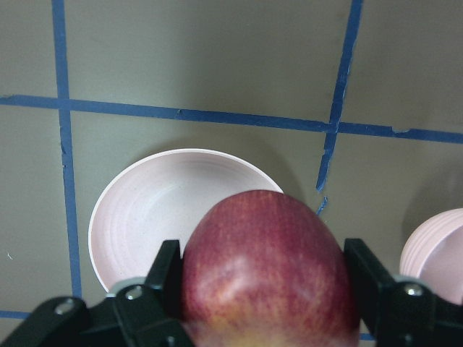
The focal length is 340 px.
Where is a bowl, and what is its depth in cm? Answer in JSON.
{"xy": [443, 238], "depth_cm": 28.9}
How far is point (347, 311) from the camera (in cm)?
11.3
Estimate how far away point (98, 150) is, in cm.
31.1
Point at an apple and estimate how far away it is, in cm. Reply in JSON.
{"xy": [265, 283], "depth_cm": 10.6}
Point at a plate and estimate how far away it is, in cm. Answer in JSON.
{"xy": [155, 202], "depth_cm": 32.2}
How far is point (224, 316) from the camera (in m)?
0.106
